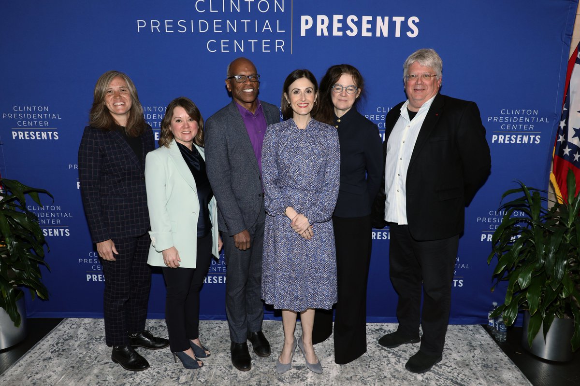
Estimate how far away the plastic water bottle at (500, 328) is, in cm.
301.2
